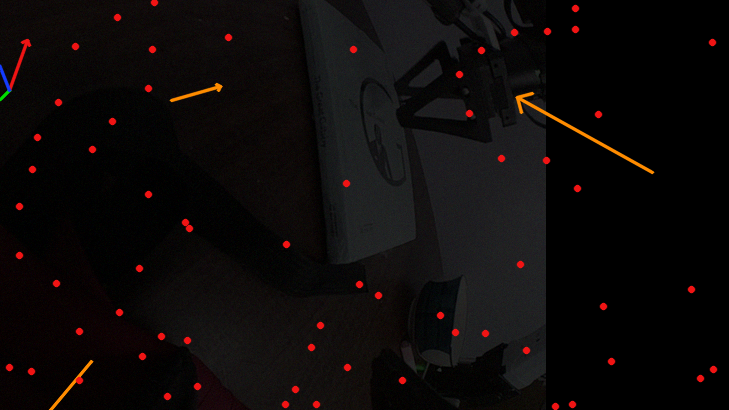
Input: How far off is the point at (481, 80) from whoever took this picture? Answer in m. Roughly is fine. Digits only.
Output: 0.17
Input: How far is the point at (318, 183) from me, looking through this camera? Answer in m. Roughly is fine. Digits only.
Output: 0.20
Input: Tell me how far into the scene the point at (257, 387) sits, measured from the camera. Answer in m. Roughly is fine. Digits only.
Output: 0.14
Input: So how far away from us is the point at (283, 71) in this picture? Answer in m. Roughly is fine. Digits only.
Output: 0.19
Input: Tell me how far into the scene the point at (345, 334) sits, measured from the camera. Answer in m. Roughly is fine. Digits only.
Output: 0.21
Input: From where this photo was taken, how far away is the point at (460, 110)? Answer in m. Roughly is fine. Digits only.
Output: 0.36
